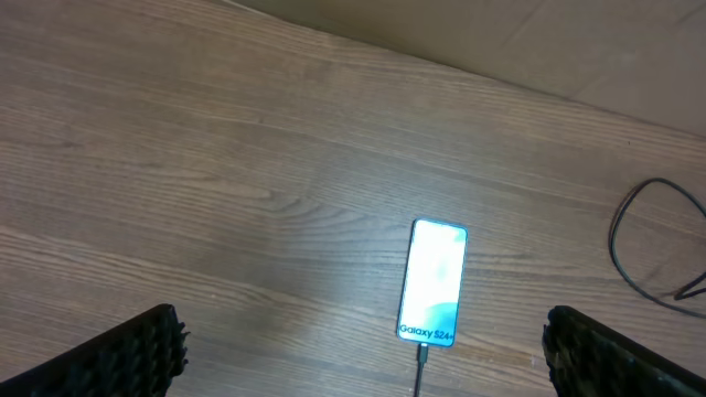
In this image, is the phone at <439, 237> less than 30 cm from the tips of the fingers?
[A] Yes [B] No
[B] No
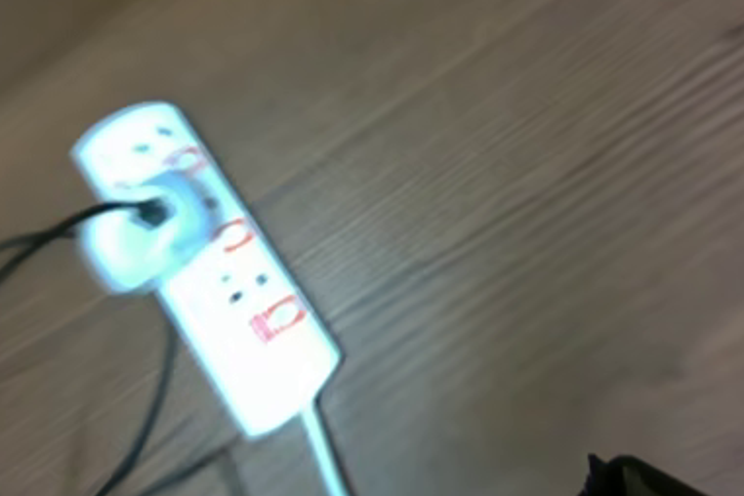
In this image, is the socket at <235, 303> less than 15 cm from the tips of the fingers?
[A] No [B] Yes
[A] No
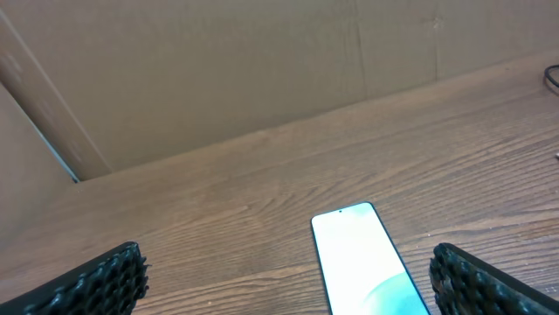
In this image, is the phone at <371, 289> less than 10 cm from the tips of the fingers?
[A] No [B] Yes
[A] No
